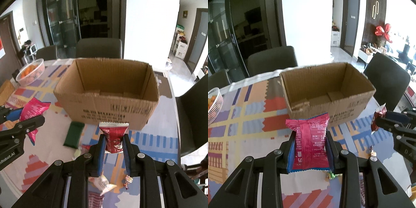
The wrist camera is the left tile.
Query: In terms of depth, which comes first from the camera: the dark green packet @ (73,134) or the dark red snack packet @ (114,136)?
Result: the dark red snack packet
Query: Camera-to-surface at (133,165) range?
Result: about 0.061 m
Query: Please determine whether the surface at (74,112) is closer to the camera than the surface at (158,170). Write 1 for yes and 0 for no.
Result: 0
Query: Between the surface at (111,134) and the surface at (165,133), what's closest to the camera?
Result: the surface at (111,134)
